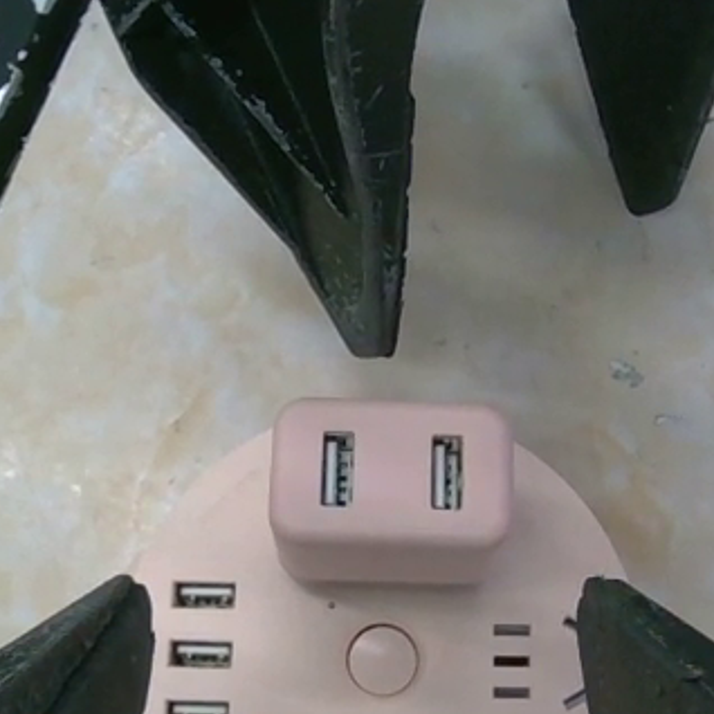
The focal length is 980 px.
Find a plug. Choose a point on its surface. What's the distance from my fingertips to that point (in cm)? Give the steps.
Where the fingertips would meet: pixel (370, 601), depth ≈ 14.9 cm
Plug: pixel (391, 472), depth ≈ 15.9 cm
Forward = object depth − fingertip depth = 15.9 − 14.9 = 1.0 cm
Right of the fingertips ≈ 0.3 cm
Down from the fingertips ≈ -2.0 cm
Total distance = √(forward² + right² + down²) = √(1.0² + 0.3² + (-2.0)²) = 2.3 cm
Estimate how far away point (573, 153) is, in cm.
25.5
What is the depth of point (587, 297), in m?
0.247
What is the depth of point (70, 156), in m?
0.250
